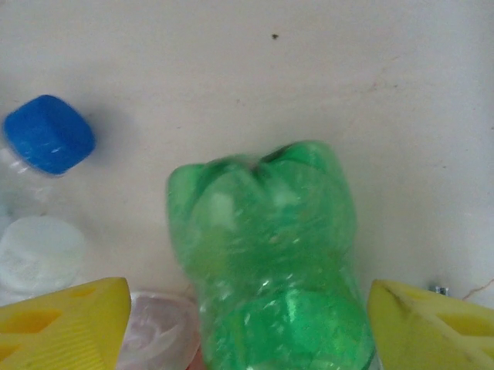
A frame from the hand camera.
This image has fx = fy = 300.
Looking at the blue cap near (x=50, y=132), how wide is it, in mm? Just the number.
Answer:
30
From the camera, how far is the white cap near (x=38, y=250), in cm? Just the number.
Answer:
11.8
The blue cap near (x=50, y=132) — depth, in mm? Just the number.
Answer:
117
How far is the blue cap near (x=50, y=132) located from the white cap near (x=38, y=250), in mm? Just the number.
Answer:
47
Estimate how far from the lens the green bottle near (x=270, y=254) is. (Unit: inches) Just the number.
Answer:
3.3
